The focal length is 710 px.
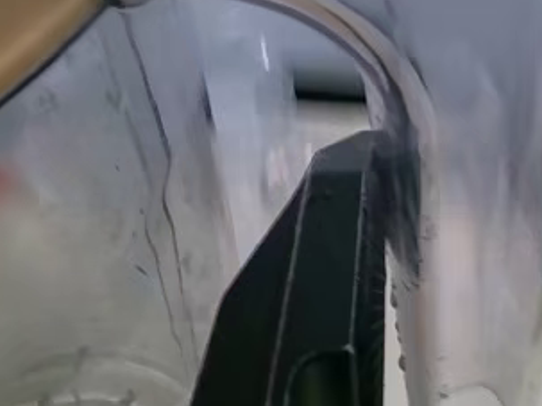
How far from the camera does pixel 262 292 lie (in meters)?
0.07

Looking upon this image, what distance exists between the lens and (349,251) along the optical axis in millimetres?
69

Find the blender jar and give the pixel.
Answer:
(170,95)

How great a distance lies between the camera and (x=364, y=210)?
0.07 meters

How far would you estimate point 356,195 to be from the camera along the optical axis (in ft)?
0.25
